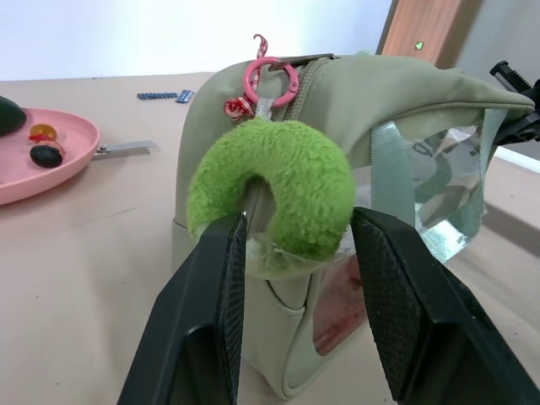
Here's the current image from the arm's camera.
1. Length of the straight line joining pixel column 405, row 254 and pixel column 28, row 305 (centimeters)?
21.5 cm
2. I need to know: is pixel column 8, row 121 nearer the camera than pixel column 99, row 313 is? (Y/N)
N
3. Locate a keychain with one point. It may not be in the frame, in which case answer not visible.
column 274, row 197
